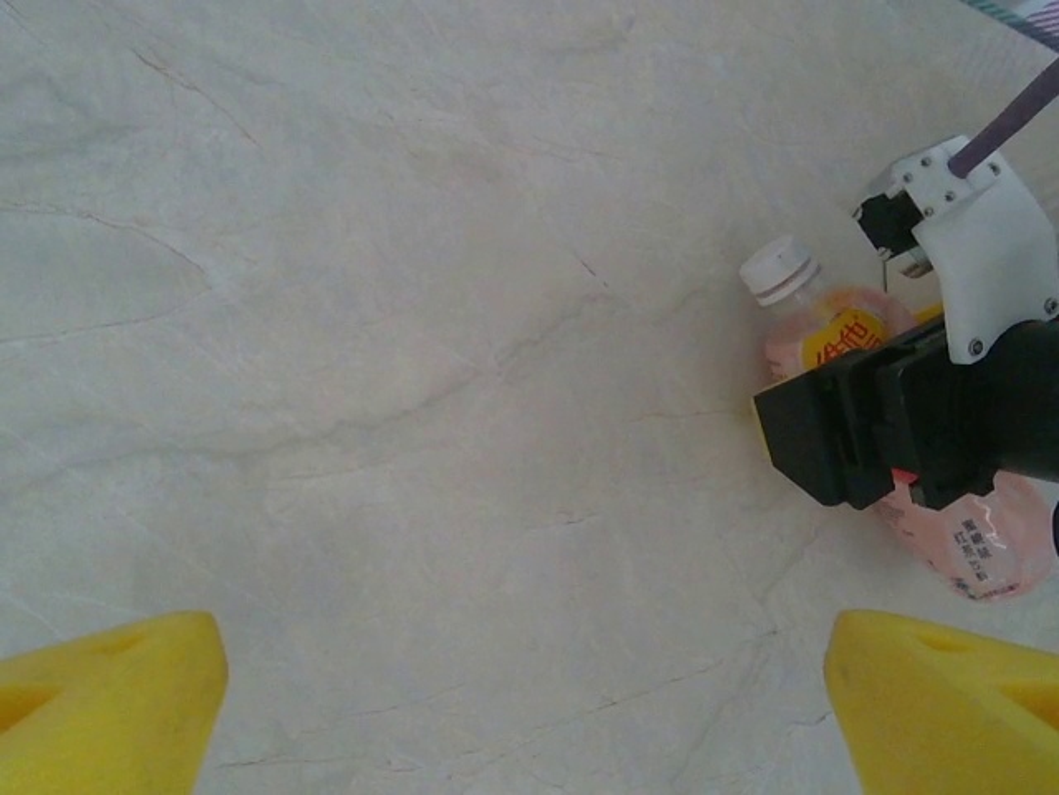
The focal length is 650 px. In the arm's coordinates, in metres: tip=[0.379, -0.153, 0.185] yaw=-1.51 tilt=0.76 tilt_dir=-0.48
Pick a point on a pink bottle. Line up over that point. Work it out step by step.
Pink bottle: pixel (987, 545)
Going straight down, the gripper lands at: (327, 568)
Error right in the image ≈ 0.320 m
Error up in the image ≈ 0.000 m
Image right, in the arm's axes = (cos(yaw), sin(yaw)) = (cos(-1.51), sin(-1.51)) = (0.061, -0.998)
Image up, in the arm's axes = (-sin(yaw), cos(yaw)) = (0.998, 0.061)
Move = error right × image right + error up × image up = 0.320 × (0.061, -0.998) + 0.000 × (0.998, 0.061) = (0.020, -0.319) m
Goal = tip + move = (0.379, -0.153) + (0.020, -0.319) = (0.399, -0.472) m
Distance to move = √(0.020² + (-0.319)²) = 0.320 m
Lined up before the move (within 0.02 m)? 0.320 ≥ 0.02, so no
